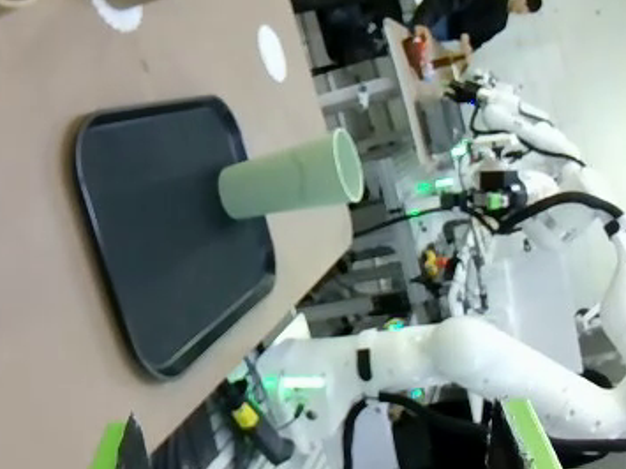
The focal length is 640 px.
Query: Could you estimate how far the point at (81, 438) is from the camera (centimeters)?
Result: 48 centimeters.
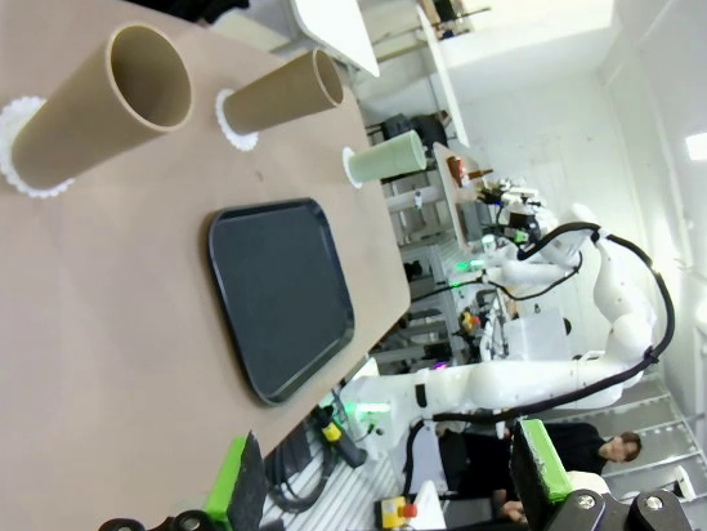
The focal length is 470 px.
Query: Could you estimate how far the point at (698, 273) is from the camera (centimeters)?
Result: 319 centimeters.
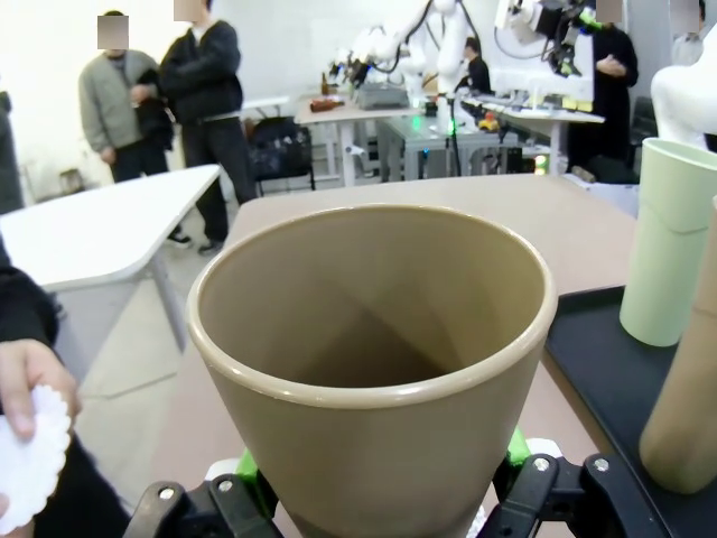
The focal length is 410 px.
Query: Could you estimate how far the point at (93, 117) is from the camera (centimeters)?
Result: 178 centimeters.
